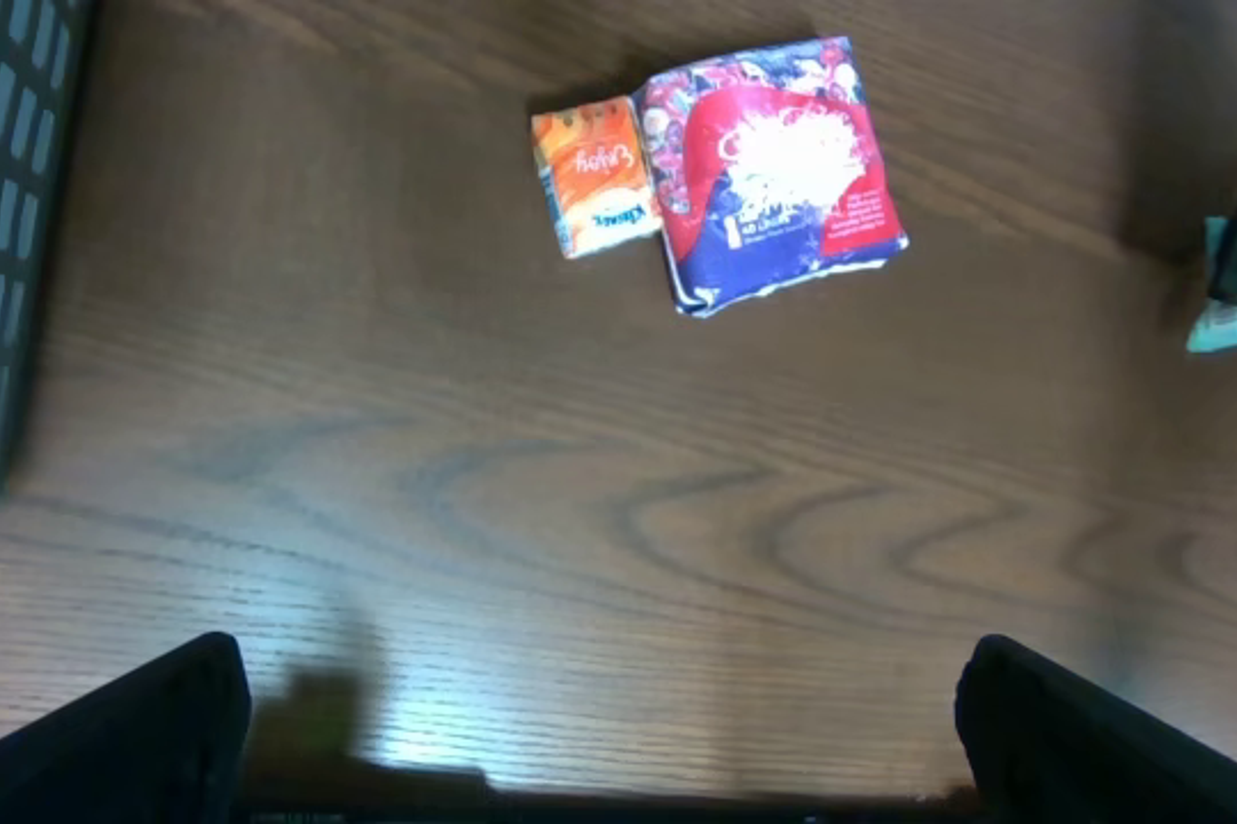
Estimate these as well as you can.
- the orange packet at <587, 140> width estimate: 5.3 cm.
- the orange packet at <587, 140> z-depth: 38.9 cm.
